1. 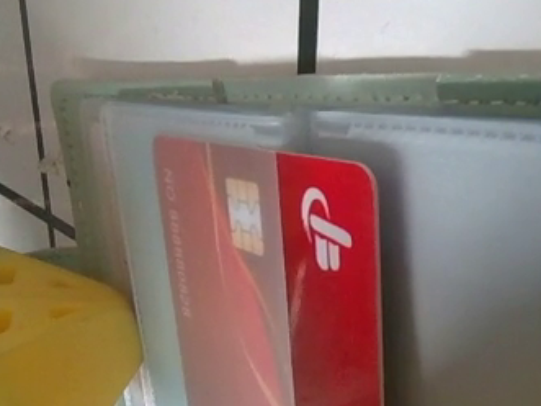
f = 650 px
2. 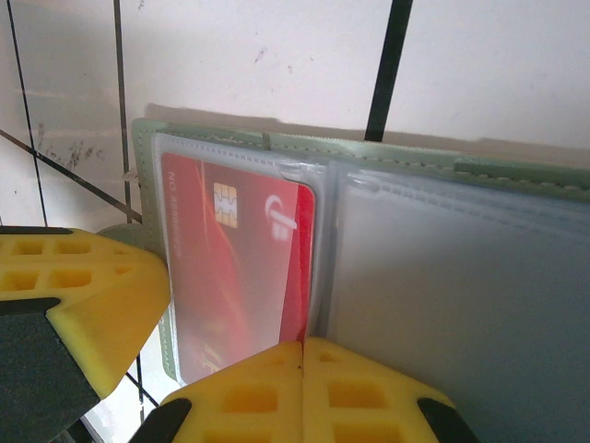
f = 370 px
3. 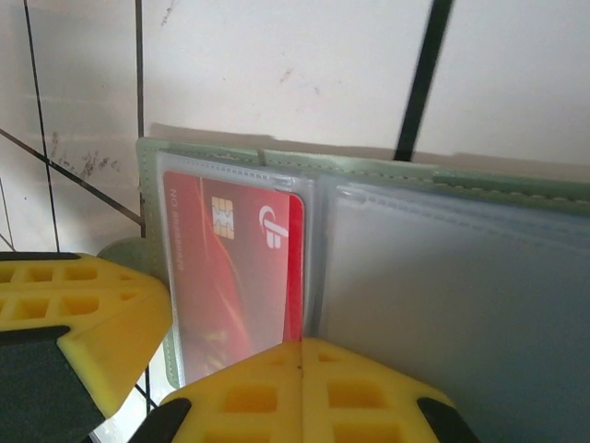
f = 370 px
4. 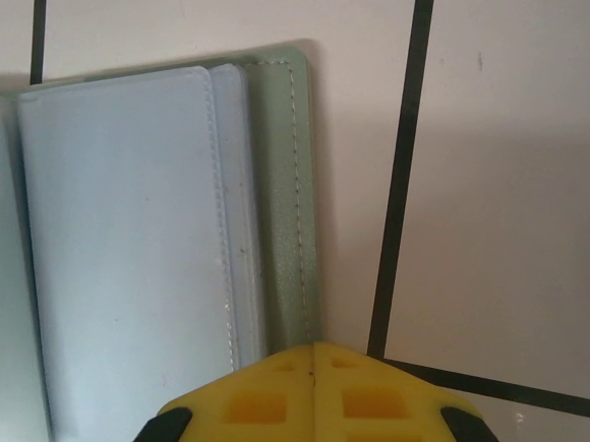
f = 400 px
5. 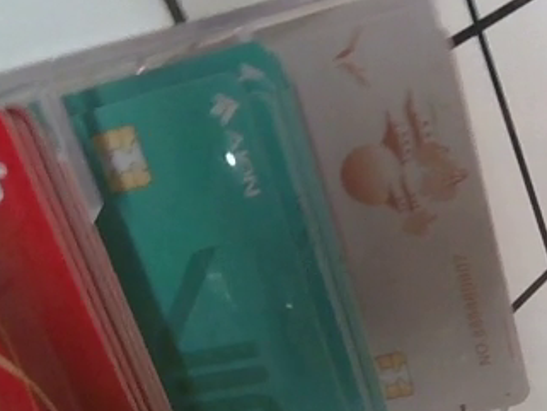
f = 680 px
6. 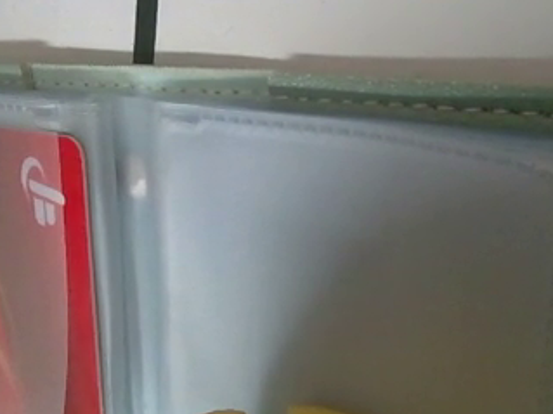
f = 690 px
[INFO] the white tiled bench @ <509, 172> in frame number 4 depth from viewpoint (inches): 3.3
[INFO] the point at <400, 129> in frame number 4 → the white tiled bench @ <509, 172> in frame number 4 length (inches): 1.0
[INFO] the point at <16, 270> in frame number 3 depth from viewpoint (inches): 4.8
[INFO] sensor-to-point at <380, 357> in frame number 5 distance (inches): 5.6
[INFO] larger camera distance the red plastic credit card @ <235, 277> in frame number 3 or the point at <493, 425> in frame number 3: red plastic credit card @ <235, 277> in frame number 3
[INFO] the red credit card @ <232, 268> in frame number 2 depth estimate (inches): 4.1
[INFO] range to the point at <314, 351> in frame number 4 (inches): 3.3
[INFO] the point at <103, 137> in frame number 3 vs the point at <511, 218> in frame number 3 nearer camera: point at <511, 218> in frame number 3
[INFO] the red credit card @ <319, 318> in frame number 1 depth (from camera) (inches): 3.5
